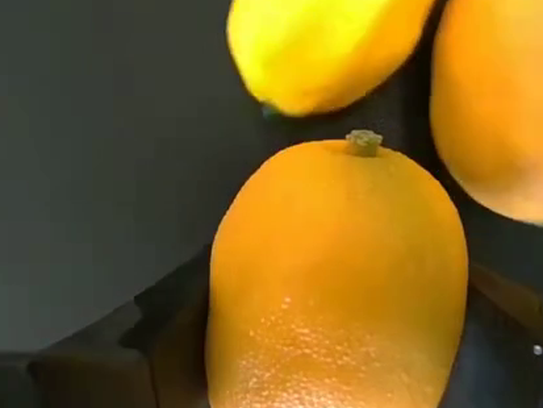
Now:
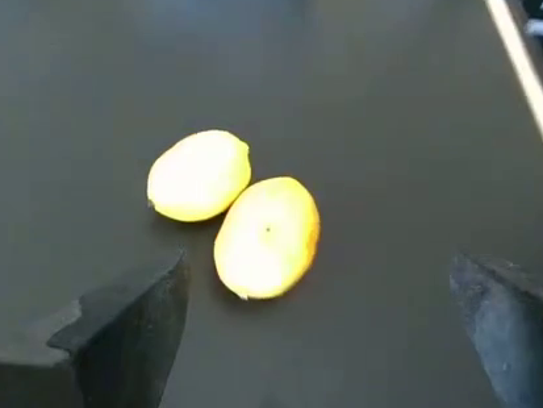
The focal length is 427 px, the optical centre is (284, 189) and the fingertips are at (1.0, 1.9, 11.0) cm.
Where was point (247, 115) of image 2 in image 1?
out of view
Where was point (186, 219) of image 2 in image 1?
[345, 102]
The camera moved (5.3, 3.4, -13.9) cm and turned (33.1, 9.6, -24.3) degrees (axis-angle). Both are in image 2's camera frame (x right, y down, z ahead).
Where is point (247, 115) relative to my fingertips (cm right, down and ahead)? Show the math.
In image 1: out of view, so can't triangulate
Estimated depth ≈ 33.2 cm
Right of the camera = (x - centre x) * depth / focal length = (247 - 284) * 33.2 / 427 = -2.9 cm
Down from the camera = (y - centre y) * depth / focal length = (115 - 189) * 33.2 / 427 = -5.8 cm
From the fingertips = (right, down, depth) - fingertips = (-2.9, -5.8, 33.2) - (1.0, 1.9, 11.0) = (-3.9, -7.7, 22.2) cm
Would closing now pinch that exact spot? no
